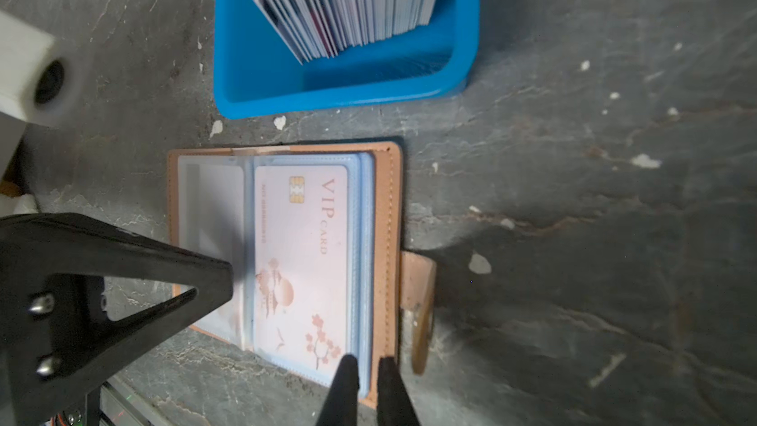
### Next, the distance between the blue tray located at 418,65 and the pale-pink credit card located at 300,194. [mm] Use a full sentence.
As the crow flies, the blue tray located at 418,65 to the pale-pink credit card located at 300,194 is 72 mm.

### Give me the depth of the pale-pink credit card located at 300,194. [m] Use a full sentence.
From the lens, the pale-pink credit card located at 300,194 is about 0.139 m away.

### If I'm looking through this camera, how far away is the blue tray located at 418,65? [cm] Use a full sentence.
Measured from the camera, the blue tray located at 418,65 is 11.6 cm away.

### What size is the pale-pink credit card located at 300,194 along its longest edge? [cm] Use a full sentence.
At its longest, the pale-pink credit card located at 300,194 measures roughly 8.9 cm.

